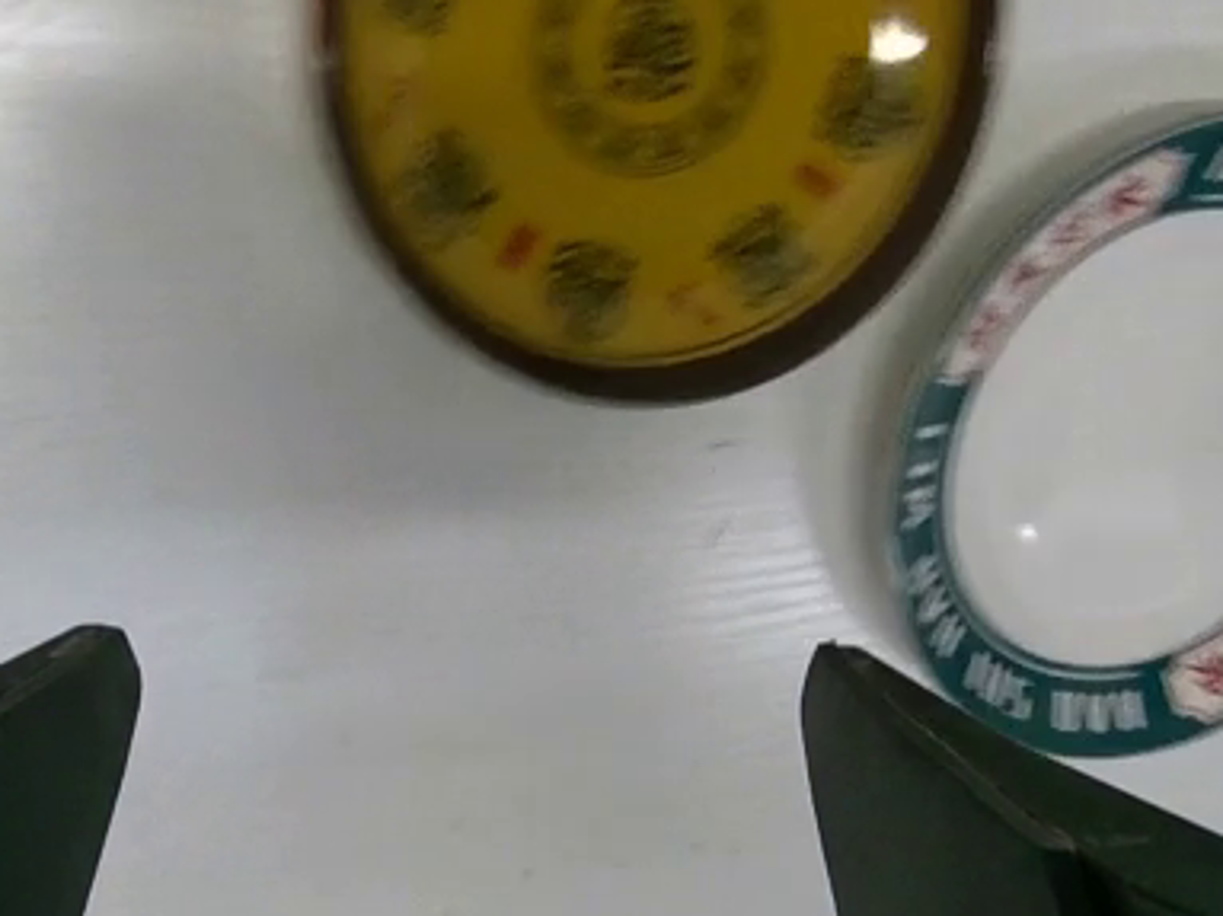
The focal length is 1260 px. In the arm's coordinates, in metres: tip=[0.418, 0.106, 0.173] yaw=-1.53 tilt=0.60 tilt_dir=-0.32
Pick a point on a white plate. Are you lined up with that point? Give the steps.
White plate: at (1183, 445)
Where the gripper would land if lowered straight down: (330, 381)
Gap right in the picture ≈ 0.234 m
Gap up in the picture ≈ -0.027 m
Picture right, in the arm's axes = (cos(yaw), sin(yaw)) = (cos(-1.53), sin(-1.53)) = (0.041, -0.999)
Picture up, in the arm's axes = (-sin(yaw), cos(yaw)) = (0.999, 0.041)
Move = gap right × picture right + gap up × picture up = 0.234 × (0.041, -0.999) + (-0.027) × (0.999, 0.041) = (-0.017, -0.235) m
Goal = tip + move = (0.418, 0.106) + (-0.017, -0.235) = (0.401, -0.129) m
Length of the move = √((-0.017)² + (-0.235)²) = 0.236 m
Lined up (within 0.02 m)? 0.236 ≥ 0.02, so no
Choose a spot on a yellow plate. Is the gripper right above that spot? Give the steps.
Yellow plate: at (656, 1)
Where the gripper would land if lowered straight down: (330, 381)
Gap right in the picture ≈ 0.071 m
Gap up in the picture ≈ 0.083 m
Picture right, in the arm's axes = (cos(yaw), sin(yaw)) = (cos(-1.53), sin(-1.53)) = (0.041, -0.999)
Picture up, in the arm's axes = (-sin(yaw), cos(yaw)) = (0.999, 0.041)
Move = gap right × picture right + gap up × picture up = 0.071 × (0.041, -0.999) + 0.083 × (0.999, 0.041) = (0.086, -0.068) m
Goal = tip + move = (0.418, 0.106) + (0.086, -0.068) = (0.504, 0.038) m
Length of the move = √(0.086² + (-0.068)²) = 0.110 m
Lined up (within 0.02 m)? 0.110 ≥ 0.02, so no
